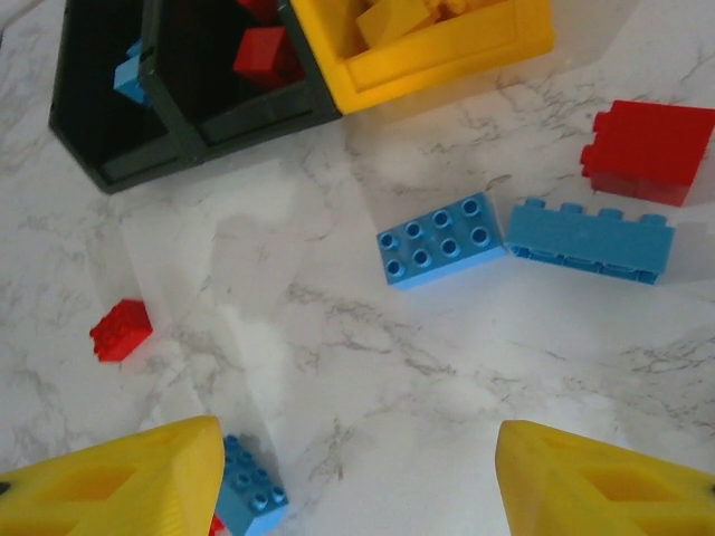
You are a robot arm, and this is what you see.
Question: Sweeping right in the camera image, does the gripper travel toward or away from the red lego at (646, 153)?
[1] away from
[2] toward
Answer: 2

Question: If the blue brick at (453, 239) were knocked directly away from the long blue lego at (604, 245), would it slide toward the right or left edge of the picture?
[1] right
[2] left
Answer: 2

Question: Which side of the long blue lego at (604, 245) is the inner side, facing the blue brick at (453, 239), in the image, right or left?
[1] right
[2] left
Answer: 2

